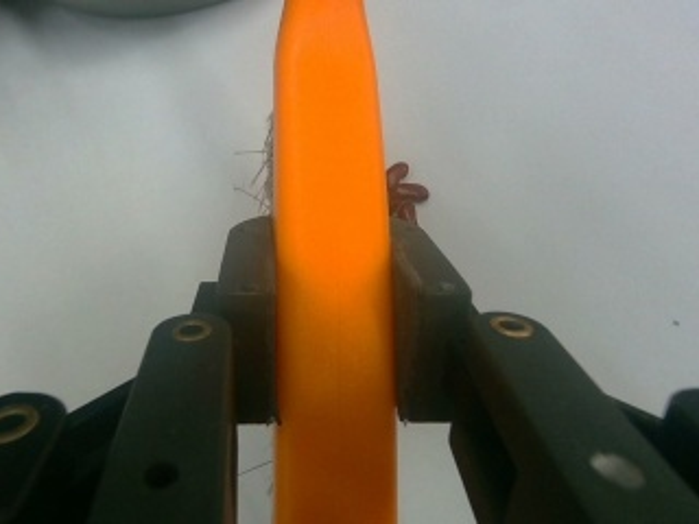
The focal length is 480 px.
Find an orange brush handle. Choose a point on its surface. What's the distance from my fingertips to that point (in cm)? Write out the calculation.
Where the fingertips would meet: pixel (324, 298), depth ≈ 11.2 cm
Orange brush handle: pixel (335, 433), depth ≈ 7.8 cm
Ahead = object depth − fingertip depth = 7.8 − 11.2 = -3.4 cm
Right of the fingertips ≈ -0.1 cm
Down from the fingertips ≈ 2.0 cm
Distance = √(ahead² + right² + down²) = √((-3.4)² + (-0.1)² + 2.0²) = 3.9 cm
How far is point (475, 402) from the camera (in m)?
0.07
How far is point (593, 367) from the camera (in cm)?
18.3
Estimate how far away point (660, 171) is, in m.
0.21
